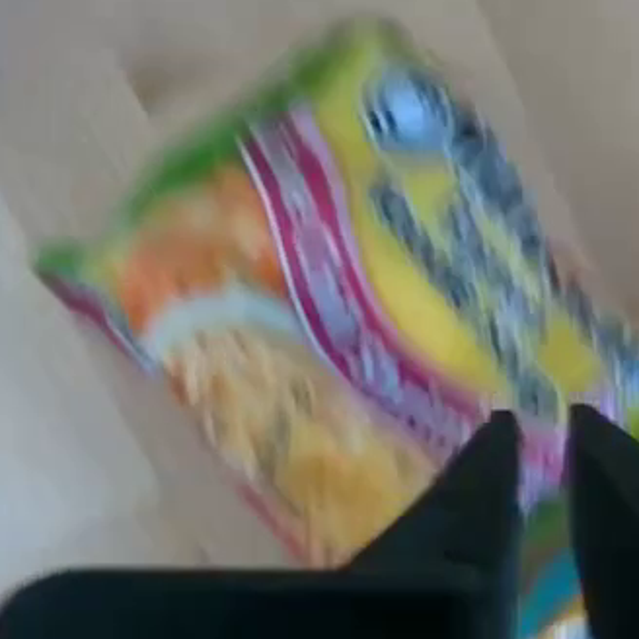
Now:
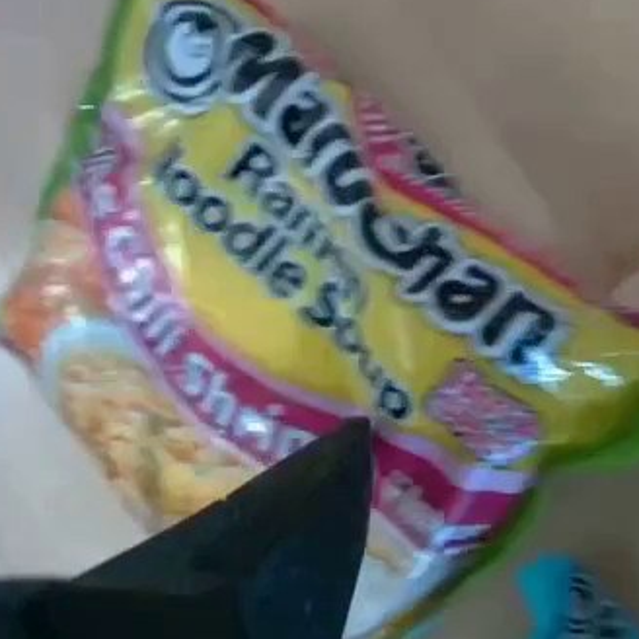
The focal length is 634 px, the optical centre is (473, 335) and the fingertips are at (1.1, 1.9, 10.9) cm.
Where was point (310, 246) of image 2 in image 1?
[486, 276]
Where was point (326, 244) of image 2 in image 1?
[500, 278]
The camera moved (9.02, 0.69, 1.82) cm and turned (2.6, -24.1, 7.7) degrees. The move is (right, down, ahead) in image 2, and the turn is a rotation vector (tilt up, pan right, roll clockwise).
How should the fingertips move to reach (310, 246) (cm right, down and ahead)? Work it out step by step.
Match in image 1: (486, 276)
Lens distortion: small
With the camera's turn undone = (486, 276) rotated by (-2.6, 24.1, -7.7) degrees = (764, 280)
Shift in x = 764 − 310 = 454 px
Pixels from centre = 764 − 473 = 291 px
Depth = (focal length × move right − pixels from centre × move ahead) ÷ shift = (634 × 9.02 − 291 × 1.82) ÷ 454 = (5718.68 − 529.62) ÷ 454 = 5189.06 ÷ 454 = 11.4 cm
Right of the camera = (x − centre x) × depth ÷ focal length = (310 − 473) × 11.4 ÷ 634 = -2.9 cm
Down from the camera = (y − centre y) × depth ÷ focal length = (246 − 335) × 11.4 ÷ 634 = -1.6 cm
Offset = (right, down, depth) − fingertips = (-2.9, -1.6, 11.4) − (1.1, 1.9, 10.9) = (-4.0, -3.5, 0.5) cm
Between the fingers? no
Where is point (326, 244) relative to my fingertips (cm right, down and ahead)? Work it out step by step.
Match in image 1: (500, 278)
Lens distortion: small
With the camera's turn undone = (500, 278) rotated by (-2.6, 24.1, -7.7) degrees = (781, 280)
Shift in x = 781 − 326 = 455 px
Pixels from centre = 781 − 473 = 308 px
Depth = (focal length × move right − pixels from centre × move ahead) ÷ shift = (634 × 9.02 − 308 × 1.82) ÷ 455 = (5718.68 − 560.56) ÷ 455 = 5158.12 ÷ 455 = 11.3 cm
Right of the camera = (x − centre x) × depth ÷ focal length = (326 − 473) × 11.3 ÷ 634 = -2.6 cm
Down from the camera = (y − centre y) × depth ÷ focal length = (244 − 335) × 11.3 ÷ 634 = -1.6 cm
Offset = (right, down, depth) − fingertips = (-2.6, -1.6, 11.3) − (1.1, 1.9, 10.9) = (-3.7, -3.5, 0.4) cm
Between the fingers? no
